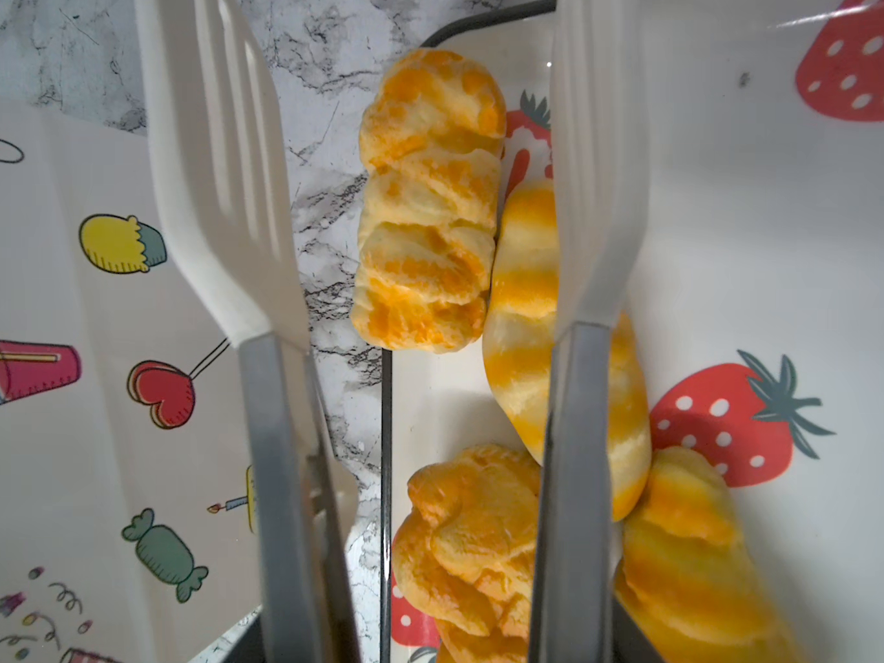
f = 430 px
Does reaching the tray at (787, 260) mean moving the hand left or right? right
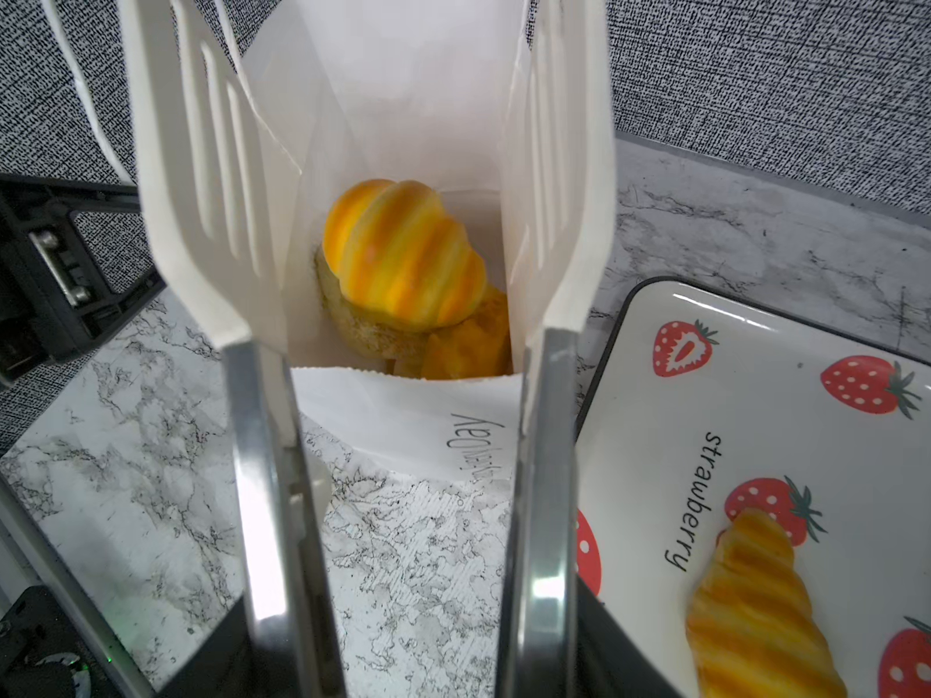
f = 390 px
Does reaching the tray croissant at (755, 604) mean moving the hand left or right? right
